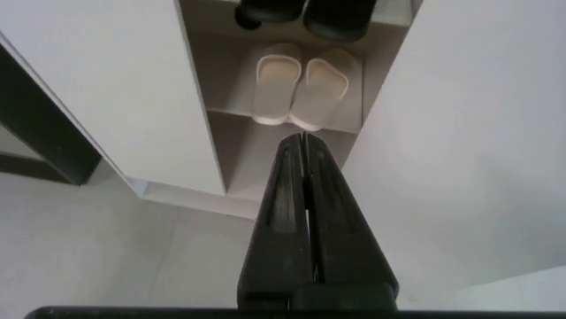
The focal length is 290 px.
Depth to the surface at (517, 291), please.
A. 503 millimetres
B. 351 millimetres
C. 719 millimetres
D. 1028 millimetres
C
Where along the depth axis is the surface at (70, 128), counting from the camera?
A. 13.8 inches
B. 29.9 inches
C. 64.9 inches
B
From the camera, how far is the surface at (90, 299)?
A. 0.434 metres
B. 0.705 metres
B
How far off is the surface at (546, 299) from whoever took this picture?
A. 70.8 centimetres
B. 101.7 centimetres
A
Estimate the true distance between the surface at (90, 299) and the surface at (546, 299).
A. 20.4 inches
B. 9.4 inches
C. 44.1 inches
C
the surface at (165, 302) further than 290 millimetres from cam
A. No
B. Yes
B
